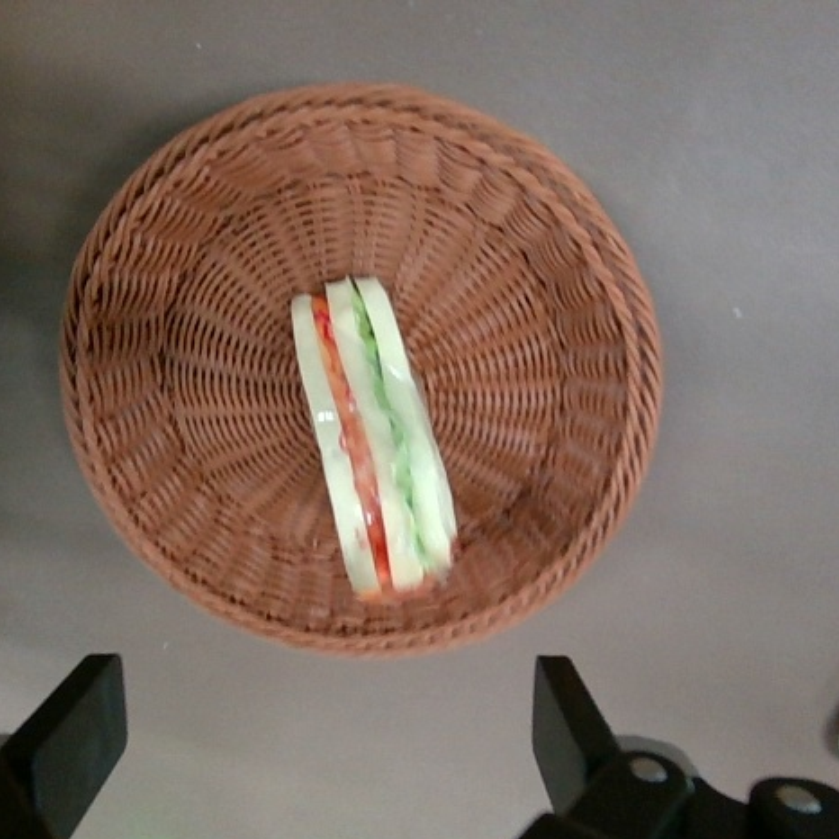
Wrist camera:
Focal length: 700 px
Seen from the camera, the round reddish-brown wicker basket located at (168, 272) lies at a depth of thirty-six centimetres.
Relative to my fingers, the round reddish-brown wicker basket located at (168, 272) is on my left.
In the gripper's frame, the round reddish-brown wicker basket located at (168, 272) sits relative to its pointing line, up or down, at ten centimetres up.
